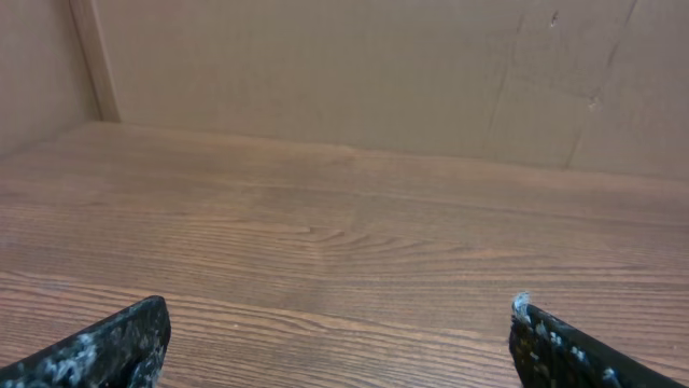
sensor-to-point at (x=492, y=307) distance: 12.5 in.
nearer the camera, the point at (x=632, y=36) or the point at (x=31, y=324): The point at (x=31, y=324).
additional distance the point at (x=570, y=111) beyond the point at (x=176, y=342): 11.3 in.
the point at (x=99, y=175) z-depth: 19.1 in.
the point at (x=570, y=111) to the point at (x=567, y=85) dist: 1.7 in.
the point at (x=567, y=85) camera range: 21.2 in.
